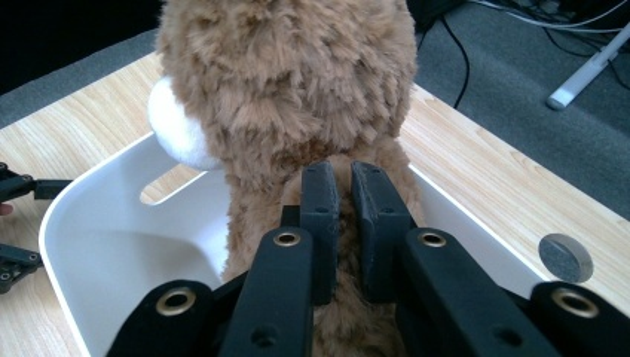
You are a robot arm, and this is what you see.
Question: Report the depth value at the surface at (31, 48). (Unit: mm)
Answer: Roughly 1136mm from the viewpoint.

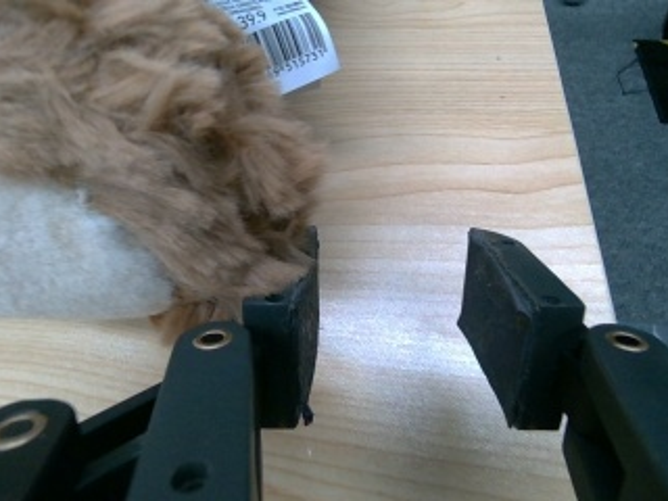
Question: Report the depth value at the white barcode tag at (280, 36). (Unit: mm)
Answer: Roughly 122mm from the viewpoint.

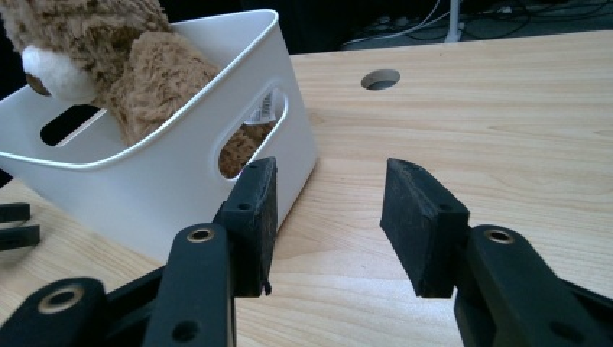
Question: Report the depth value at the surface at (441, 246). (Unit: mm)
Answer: Roughly 74mm from the viewpoint.

